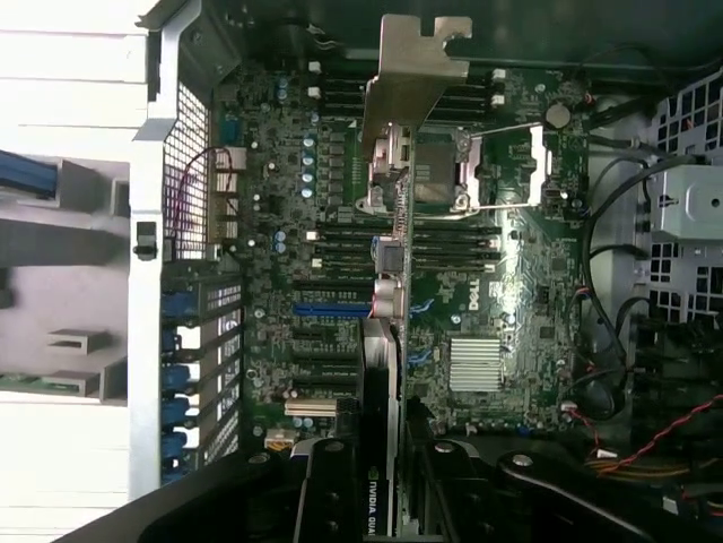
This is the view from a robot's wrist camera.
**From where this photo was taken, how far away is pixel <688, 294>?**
33.8 cm

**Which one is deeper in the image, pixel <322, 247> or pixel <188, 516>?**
Pixel <322, 247>

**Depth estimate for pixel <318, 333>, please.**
37.1 cm

